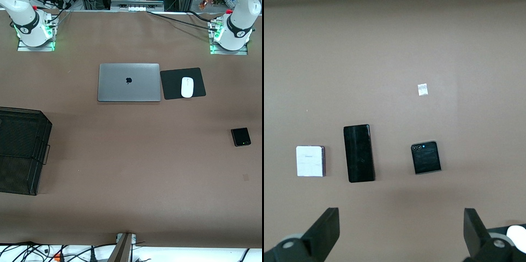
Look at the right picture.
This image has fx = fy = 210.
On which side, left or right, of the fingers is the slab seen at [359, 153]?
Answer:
I'm going with left.
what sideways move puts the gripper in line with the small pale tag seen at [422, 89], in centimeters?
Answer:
I'd say 2.9 cm right.
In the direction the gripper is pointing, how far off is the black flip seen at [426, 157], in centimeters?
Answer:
Roughly 41.2 cm.
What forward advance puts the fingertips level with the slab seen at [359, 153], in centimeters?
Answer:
Around 41.8 cm forward.
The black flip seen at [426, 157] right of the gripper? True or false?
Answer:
true
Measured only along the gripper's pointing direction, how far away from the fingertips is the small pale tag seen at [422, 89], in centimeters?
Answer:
Roughly 41.6 cm.
